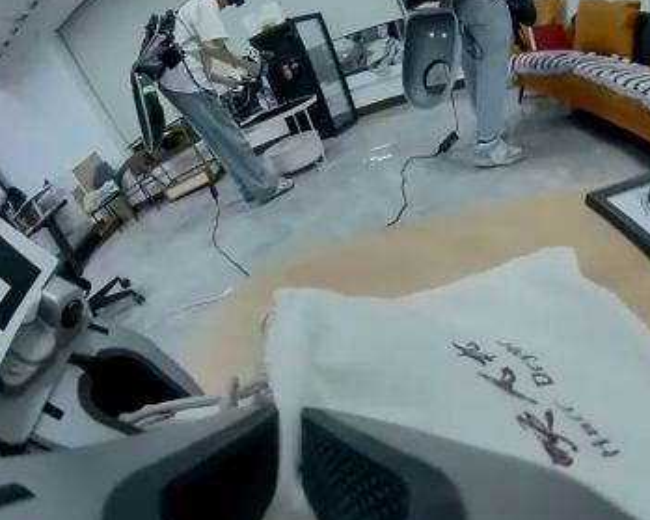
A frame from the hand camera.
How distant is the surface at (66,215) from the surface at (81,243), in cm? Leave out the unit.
322.8
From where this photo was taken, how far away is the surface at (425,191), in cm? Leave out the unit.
125.4
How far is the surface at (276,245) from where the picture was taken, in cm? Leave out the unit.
134.3
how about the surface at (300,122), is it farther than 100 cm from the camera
yes
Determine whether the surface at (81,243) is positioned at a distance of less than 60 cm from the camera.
no
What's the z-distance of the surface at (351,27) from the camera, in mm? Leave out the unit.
2216
